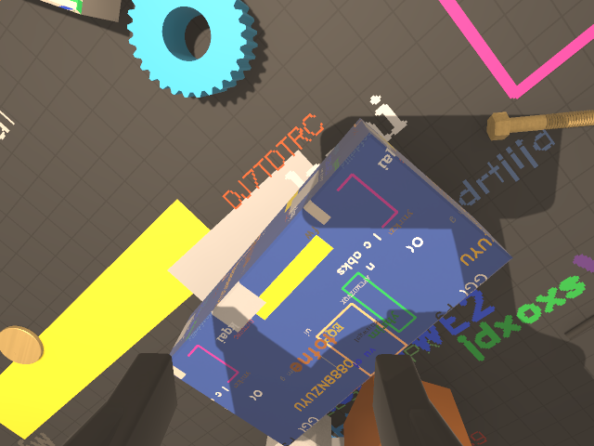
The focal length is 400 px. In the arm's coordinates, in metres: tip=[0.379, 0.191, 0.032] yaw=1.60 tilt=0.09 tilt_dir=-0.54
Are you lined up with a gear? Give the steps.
Gear: pixel (172, 50)
Where the gripper would land: (287, 297)
Gap right in the image ≈ -0.034 m
Gap up in the image ≈ 0.073 m
Image right, in the arm's axes = (cos(yaw), sin(yaw)) = (cos(1.60), sin(1.60)) = (-0.029, 1.000)
Image up, in the arm's axes = (-sin(yaw), cos(yaw)) = (-1.000, -0.029)
Move = gap right × image right + gap up × image up = -0.034 × (-0.029, 1.000) + 0.073 × (-1.000, -0.029) = (-0.072, -0.036) m
New position = tip + move = (0.379, 0.191) + (-0.072, -0.036) = (0.307, 0.155) m
Distance to move = √((-0.072)² + (-0.036)²) = 0.080 m
Lined up (within 0.02 m)? 0.080 ≥ 0.02, so no
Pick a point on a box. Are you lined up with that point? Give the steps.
Box: pixel (333, 288)
Where the gripper would land: (287, 297)
Gap right in the image ≈ 0.015 m
Gap up in the image ≈ 0.004 m
Image right, in the arm's axes = (cos(yaw), sin(yaw)) = (cos(1.60), sin(1.60)) = (-0.029, 1.000)
Image up, in the arm's axes = (-sin(yaw), cos(yaw)) = (-1.000, -0.029)
Move = gap right × image right + gap up × image up = 0.015 × (-0.029, 1.000) + 0.004 × (-1.000, -0.029) = (-0.004, 0.015) m
New position = tip + move = (0.379, 0.191) + (-0.004, 0.015) = (0.375, 0.206) m
Distance to move = √((-0.004)² + 0.015²) = 0.016 m
Lined up (within 0.02 m)? 0.016 < 0.02, so yes
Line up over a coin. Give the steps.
Coin: pixel (20, 345)
Where the gripper would land: (287, 297)
Gap right in the image ≈ -0.127 m
Gap up in the image ≈ -0.049 m
Image right, in the arm's axes = (cos(yaw), sin(yaw)) = (cos(1.60), sin(1.60)) = (-0.029, 1.000)
Image up, in the arm's axes = (-sin(yaw), cos(yaw)) = (-1.000, -0.029)
Move = gap right × image right + gap up × image up = -0.127 × (-0.029, 1.000) + (-0.049) × (-1.000, -0.029) = (0.053, -0.126) m
New position = tip + move = (0.379, 0.191) + (0.053, -0.126) = (0.432, 0.065) m
Distance to move = √(0.053² + (-0.126)²) = 0.137 m
Already lined up (within 0.02 m)? 0.137 ≥ 0.02, so no
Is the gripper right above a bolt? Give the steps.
Bolt: pixel (535, 123)
Where the gripper would land: (287, 297)
Gap right in the image ≈ 0.080 m
Gap up in the image ≈ 0.051 m
Image right, in the arm's axes = (cos(yaw), sin(yaw)) = (cos(1.60), sin(1.60)) = (-0.029, 1.000)
Image up, in the arm's axes = (-sin(yaw), cos(yaw)) = (-1.000, -0.029)
Move = gap right × image right + gap up × image up = 0.080 × (-0.029, 1.000) + 0.051 × (-1.000, -0.029) = (-0.053, 0.079) m
New position = tip + move = (0.379, 0.191) + (-0.053, 0.079) = (0.326, 0.270) m
Distance to move = √((-0.053)² + 0.079²) = 0.095 m
Lined up (within 0.02 m)? 0.095 ≥ 0.02, so no
